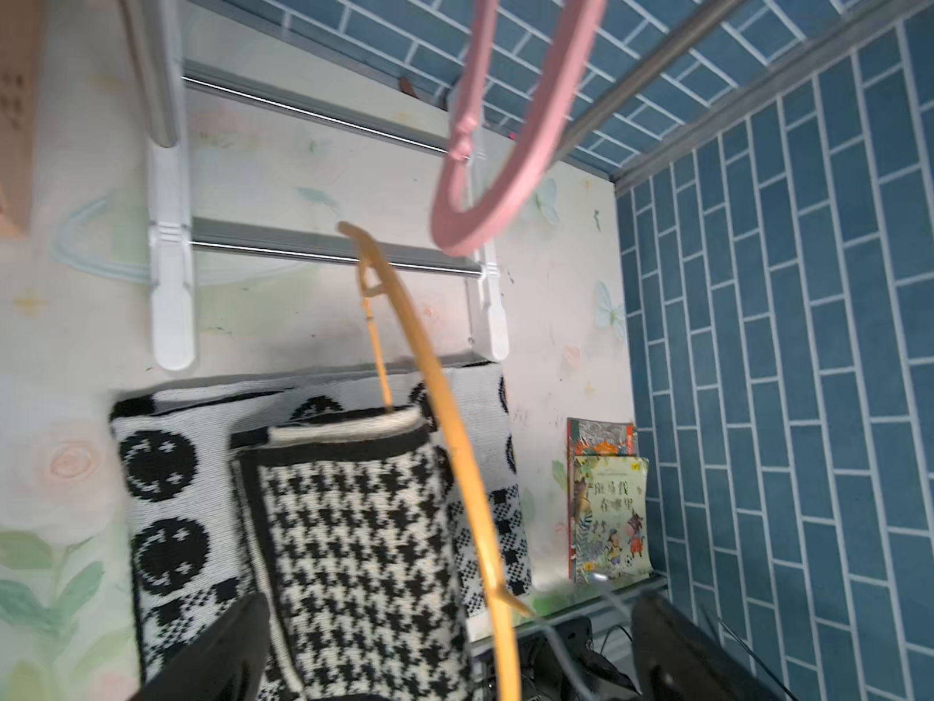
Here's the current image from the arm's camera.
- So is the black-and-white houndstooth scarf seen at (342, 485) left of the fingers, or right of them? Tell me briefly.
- Left for the black-and-white houndstooth scarf seen at (342, 485).
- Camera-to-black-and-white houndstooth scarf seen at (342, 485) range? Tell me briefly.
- Looks like 291 mm.
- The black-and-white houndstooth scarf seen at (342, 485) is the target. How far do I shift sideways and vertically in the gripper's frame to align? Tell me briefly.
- Move 82 mm to the left and 119 mm down.
